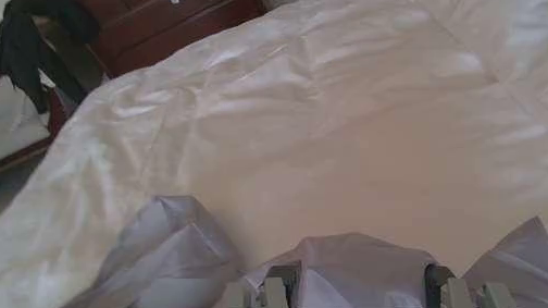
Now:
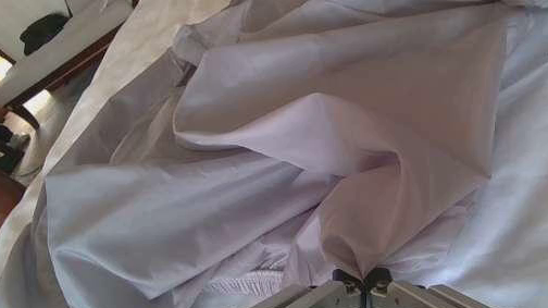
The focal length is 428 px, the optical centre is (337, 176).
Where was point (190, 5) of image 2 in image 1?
[70, 231]
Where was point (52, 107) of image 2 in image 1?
out of view
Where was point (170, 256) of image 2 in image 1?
out of view
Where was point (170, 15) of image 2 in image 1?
[47, 232]
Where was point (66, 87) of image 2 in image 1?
out of view
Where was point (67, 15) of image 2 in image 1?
out of view
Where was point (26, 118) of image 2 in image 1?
out of view
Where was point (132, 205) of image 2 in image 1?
out of view
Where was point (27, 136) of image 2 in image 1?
out of view
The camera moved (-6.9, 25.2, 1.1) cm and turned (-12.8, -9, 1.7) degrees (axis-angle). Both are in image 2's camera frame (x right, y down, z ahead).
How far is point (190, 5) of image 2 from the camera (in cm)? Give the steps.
Match in image 1: (70, 231)
Lens distortion: small
Corrected for the turn = (70, 231) rotated by (12.8, 9, -1.7) degrees = (157, 141)
Disparity in y = 141 − 5 = 136 px
Pixels from centre = 141 − 176 = -35 px
Depth = (focal length × move down − pixels from centre × move ahead) / disparity = (428 × 25.2 − (-35) × 1.1) / 136 = (10785.6 − (-38.5)) / 136 = 10824.1 / 136 = 79.6 cm
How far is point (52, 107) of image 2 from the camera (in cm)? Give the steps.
Match in image 1: out of view, so can't triangulate
Estimated depth ≈ 367.3 cm
